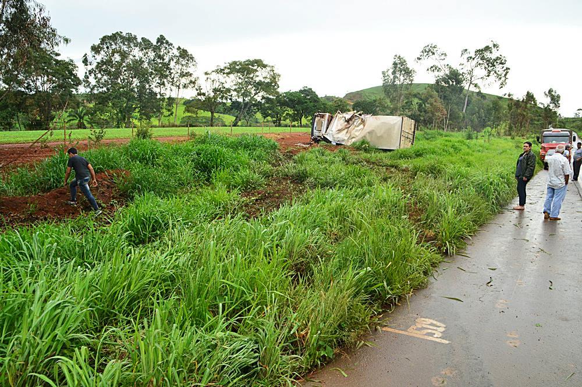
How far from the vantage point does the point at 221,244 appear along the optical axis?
455 centimetres

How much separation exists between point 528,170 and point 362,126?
11483mm

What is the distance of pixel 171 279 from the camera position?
3.89 meters

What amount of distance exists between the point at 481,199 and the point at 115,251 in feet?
26.6

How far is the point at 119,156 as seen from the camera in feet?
33.3

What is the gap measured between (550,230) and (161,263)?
7.31 meters

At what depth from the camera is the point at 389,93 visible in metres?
62.7

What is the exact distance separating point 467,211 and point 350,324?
17.5ft

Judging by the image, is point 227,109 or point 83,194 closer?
point 83,194

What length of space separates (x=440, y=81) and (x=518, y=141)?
926 inches

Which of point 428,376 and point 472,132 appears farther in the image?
point 472,132

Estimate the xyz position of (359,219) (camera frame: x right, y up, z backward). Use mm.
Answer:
(1096, -416, -6168)

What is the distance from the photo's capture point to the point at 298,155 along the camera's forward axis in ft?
46.0

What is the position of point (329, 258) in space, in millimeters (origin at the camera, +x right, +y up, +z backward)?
(489, -837, -4984)

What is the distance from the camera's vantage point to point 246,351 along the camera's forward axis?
2.99 metres

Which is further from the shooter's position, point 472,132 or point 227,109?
point 227,109

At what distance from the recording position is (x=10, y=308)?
9.23 feet

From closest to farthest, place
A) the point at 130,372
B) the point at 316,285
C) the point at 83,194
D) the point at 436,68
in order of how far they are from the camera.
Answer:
the point at 130,372
the point at 316,285
the point at 83,194
the point at 436,68

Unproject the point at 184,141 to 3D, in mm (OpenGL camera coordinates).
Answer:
(-4732, 2321, -17203)

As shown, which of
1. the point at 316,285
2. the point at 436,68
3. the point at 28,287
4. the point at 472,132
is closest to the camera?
the point at 28,287

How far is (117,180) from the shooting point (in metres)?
8.77

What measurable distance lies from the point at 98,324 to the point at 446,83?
62.4 m

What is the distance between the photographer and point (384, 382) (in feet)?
10.3
